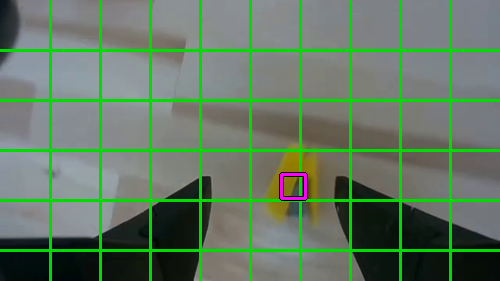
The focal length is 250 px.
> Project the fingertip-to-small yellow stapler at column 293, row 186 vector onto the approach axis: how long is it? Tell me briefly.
1.2 centimetres along the approach axis.
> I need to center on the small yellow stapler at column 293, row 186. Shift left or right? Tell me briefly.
Right!
